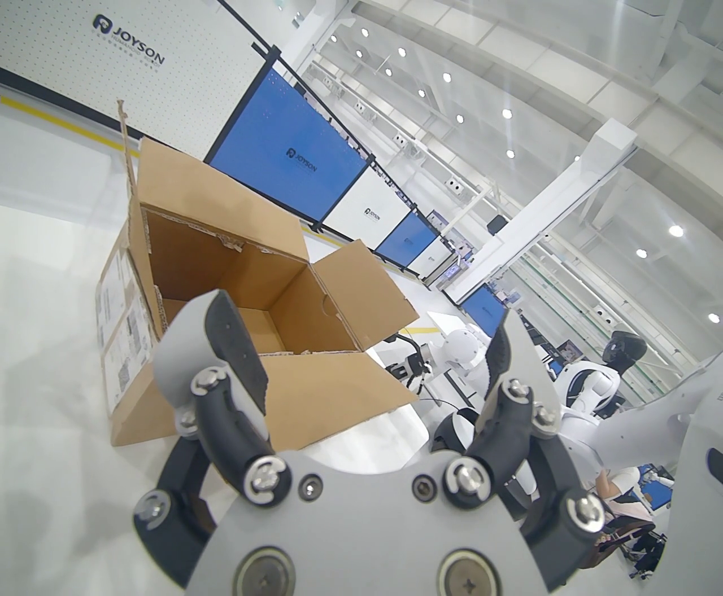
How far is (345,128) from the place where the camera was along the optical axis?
2717 mm

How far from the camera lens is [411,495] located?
5.8 centimetres

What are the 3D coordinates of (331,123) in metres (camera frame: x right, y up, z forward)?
(-0.369, 1.694, 2.576)

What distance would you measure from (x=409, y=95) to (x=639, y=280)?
7197 mm

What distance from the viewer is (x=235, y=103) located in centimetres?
202.0

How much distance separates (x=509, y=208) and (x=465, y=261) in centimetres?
173.1

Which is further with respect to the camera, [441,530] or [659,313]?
[659,313]

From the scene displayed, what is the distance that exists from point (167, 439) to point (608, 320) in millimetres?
8329

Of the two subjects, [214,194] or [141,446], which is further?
[214,194]

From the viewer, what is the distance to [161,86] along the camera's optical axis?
169.8 cm

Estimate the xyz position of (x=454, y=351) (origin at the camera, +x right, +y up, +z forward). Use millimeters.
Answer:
(192, -121, 611)

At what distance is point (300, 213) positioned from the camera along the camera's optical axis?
3189 millimetres

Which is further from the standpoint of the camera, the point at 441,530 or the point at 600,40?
the point at 600,40

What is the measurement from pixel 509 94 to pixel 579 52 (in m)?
1.536

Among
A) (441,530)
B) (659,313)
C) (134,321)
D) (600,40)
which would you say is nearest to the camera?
(441,530)

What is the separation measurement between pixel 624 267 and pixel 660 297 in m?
0.965

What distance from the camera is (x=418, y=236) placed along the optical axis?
5.017m

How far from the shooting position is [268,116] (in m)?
2.218

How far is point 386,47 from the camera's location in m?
6.457

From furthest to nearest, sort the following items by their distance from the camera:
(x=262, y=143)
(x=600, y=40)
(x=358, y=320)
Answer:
(x=600, y=40), (x=262, y=143), (x=358, y=320)

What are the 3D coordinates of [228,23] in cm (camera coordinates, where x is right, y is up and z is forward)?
(-93.9, 181.3, 163.8)

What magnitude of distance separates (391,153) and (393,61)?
227.7cm

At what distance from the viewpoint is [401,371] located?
66.0 cm
